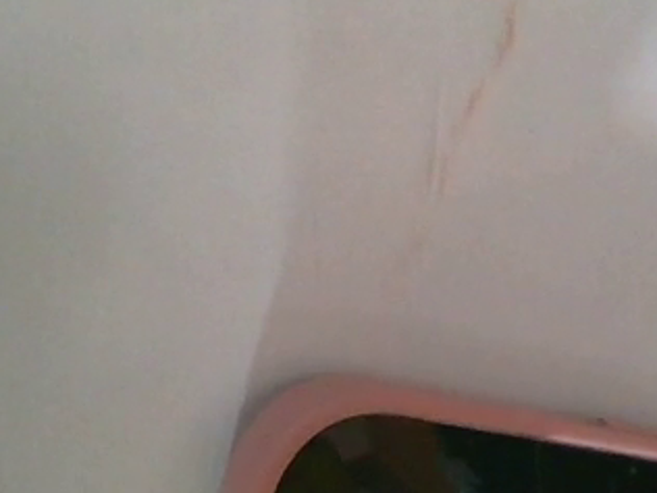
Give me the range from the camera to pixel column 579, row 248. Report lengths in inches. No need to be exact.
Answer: 4 in
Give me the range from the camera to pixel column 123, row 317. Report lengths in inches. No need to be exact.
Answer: 3 in
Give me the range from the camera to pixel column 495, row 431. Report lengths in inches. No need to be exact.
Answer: 4 in
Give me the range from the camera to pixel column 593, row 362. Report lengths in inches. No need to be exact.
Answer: 4 in
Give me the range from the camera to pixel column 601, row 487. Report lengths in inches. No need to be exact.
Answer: 4 in
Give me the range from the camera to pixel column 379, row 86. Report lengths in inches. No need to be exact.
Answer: 4 in
